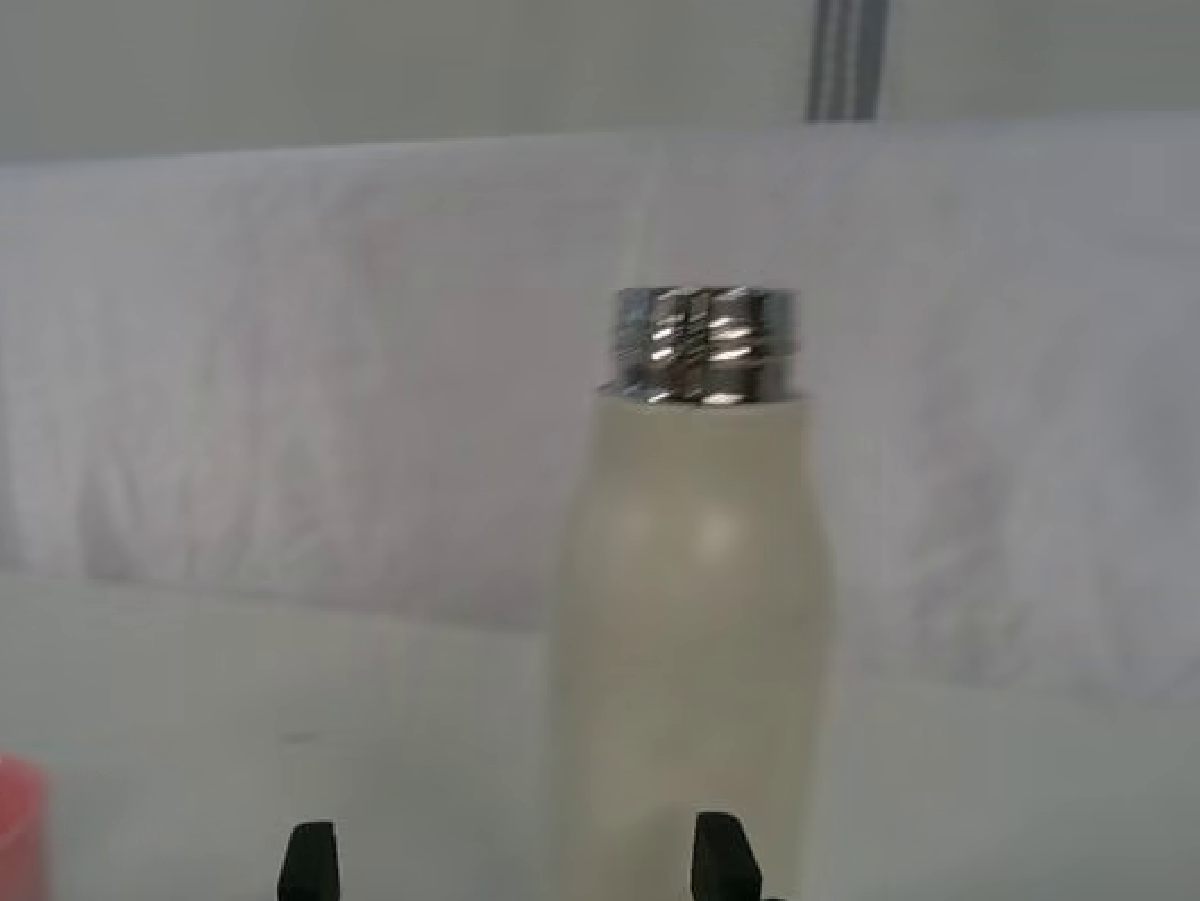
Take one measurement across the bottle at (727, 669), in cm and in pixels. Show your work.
True span ≈ 6.0 cm
Opposite edges: (551, 650), (822, 680)
Span in pixels = √((822 − 551)² + (680 − 650)²) = 273 px
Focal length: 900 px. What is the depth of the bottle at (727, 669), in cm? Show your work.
Distance = focal length × true span / span in pixels = 900 × 6.0 / 273 = 19.8 cm
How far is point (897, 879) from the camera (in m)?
0.351
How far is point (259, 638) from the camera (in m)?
0.581
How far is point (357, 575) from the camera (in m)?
0.696
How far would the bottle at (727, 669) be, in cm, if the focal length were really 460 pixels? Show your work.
Distance = focal length × true span / span in pixels = 460 × 6.0 / 273 = 10.1 cm
